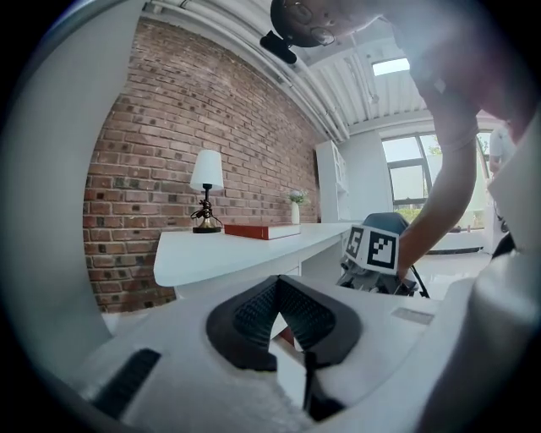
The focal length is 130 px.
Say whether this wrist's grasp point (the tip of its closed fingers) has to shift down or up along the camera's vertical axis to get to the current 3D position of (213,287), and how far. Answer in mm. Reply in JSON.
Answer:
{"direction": "down", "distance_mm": 64}

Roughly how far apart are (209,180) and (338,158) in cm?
213.3

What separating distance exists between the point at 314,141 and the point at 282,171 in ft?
4.328

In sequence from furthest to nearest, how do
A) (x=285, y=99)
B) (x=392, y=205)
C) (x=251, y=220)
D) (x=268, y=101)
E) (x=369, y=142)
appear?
(x=369, y=142) > (x=392, y=205) > (x=285, y=99) > (x=268, y=101) > (x=251, y=220)

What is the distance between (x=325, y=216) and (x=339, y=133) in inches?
76.52

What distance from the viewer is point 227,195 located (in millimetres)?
802

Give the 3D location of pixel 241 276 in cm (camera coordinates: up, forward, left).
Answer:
(-11.3, 22.0, 6.1)

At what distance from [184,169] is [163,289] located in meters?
0.653

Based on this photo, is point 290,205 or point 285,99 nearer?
point 290,205

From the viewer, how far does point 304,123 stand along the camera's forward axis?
183.0 centimetres

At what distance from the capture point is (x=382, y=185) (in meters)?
2.092

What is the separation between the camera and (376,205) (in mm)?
2170

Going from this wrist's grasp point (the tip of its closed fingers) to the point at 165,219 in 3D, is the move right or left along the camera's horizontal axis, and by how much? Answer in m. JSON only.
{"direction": "left", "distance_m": 0.549}

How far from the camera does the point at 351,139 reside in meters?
2.443

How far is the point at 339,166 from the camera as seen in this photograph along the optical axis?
189.7 centimetres

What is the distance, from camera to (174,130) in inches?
21.13

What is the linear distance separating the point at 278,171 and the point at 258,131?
0.421 m

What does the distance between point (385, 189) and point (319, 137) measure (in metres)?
1.704

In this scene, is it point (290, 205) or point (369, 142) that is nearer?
point (290, 205)

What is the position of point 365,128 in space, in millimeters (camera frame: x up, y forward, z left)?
(1929, 2150, -2039)

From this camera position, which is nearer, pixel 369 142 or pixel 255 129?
pixel 255 129

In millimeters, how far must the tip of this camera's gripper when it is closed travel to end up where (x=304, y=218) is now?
1483

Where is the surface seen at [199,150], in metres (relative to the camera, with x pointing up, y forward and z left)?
(0.390, 0.658, 0.452)

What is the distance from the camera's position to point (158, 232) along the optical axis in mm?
493

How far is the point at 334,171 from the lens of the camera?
161.5 cm

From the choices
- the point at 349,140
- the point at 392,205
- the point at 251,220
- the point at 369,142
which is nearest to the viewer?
the point at 251,220

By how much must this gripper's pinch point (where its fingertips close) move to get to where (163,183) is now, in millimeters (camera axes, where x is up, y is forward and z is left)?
(217, 407, 567)
